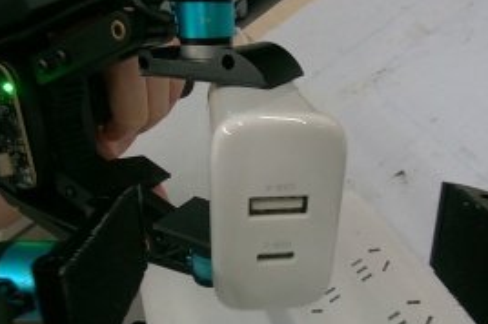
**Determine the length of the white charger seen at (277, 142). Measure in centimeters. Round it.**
around 6 centimeters

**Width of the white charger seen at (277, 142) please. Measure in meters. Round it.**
around 0.03 meters

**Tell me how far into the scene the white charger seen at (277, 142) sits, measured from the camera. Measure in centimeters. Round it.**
around 9 centimeters

